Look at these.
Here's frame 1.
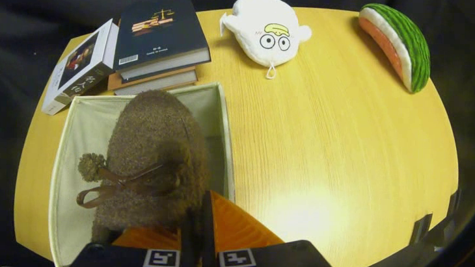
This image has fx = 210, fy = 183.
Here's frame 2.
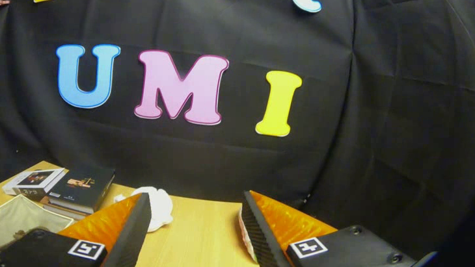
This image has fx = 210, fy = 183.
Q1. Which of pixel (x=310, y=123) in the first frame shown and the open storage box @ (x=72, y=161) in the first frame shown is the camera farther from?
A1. pixel (x=310, y=123) in the first frame shown

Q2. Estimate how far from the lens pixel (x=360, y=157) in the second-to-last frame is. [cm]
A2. approx. 35.5 centimeters

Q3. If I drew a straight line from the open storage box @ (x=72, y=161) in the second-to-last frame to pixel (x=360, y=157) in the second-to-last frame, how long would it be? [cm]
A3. approx. 44.9 centimeters

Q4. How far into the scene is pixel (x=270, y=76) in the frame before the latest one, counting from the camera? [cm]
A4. approx. 43.2 centimeters

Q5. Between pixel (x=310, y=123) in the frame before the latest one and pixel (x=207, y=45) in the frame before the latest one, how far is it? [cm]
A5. approx. 24.3 centimeters

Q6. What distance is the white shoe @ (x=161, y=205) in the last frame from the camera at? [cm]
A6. approx. 59.1 centimeters

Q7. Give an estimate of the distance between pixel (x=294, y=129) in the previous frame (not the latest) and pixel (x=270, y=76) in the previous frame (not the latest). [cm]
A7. approx. 14.1 centimeters

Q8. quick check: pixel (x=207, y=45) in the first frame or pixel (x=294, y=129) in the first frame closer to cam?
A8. pixel (x=207, y=45) in the first frame

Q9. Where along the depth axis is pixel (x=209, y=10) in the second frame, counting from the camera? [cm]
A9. approx. 73.5 centimeters

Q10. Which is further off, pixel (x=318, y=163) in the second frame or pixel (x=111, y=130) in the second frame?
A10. pixel (x=318, y=163) in the second frame

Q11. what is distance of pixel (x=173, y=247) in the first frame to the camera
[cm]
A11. approx. 8.1 centimeters

